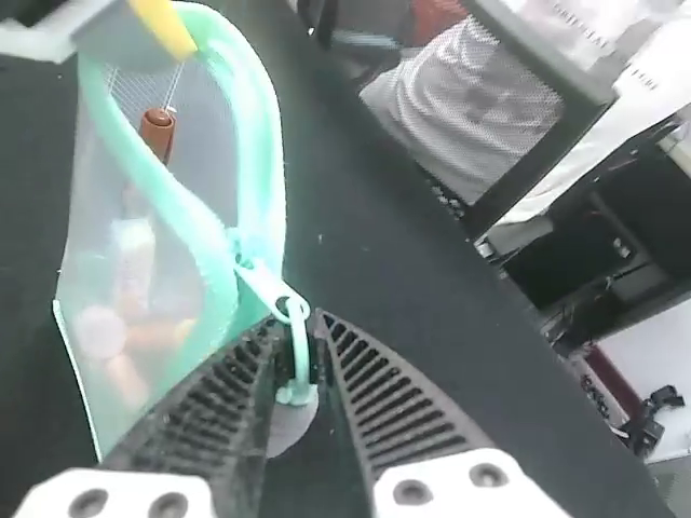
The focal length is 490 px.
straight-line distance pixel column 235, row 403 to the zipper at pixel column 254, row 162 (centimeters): 9.3
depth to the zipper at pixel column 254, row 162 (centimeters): 16.7
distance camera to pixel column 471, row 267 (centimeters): 50.4
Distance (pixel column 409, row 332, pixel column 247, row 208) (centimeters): 27.8
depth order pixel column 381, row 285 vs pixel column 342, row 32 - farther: pixel column 342, row 32
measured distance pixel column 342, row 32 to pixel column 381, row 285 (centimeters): 47.1
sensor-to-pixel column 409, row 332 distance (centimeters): 41.4
